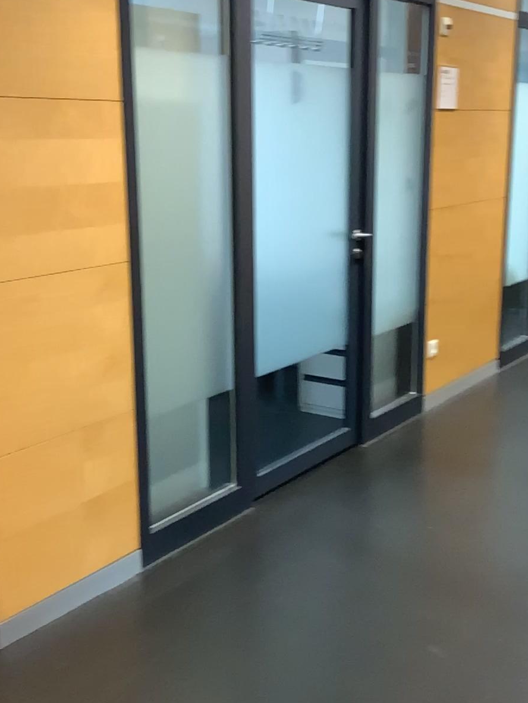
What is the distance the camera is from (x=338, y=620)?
2944mm

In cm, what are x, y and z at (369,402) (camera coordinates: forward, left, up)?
(452, -50, -24)

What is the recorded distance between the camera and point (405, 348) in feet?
15.5

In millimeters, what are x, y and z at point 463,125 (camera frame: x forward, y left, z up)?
(4804, -1018, 1155)

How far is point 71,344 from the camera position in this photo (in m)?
2.93

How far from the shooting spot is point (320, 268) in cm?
431

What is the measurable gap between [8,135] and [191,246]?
100 cm

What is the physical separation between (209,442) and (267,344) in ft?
2.27

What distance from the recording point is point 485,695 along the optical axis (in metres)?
2.54

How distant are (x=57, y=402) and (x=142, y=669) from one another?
823 millimetres

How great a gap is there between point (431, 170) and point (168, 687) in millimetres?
3043

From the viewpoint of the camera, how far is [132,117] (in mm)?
3149

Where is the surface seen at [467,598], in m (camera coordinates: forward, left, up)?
(3.07, -0.66, -0.80)

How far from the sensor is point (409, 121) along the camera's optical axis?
4.47 meters

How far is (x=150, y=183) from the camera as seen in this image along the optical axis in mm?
3328

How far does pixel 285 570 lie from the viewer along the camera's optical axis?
3.28m
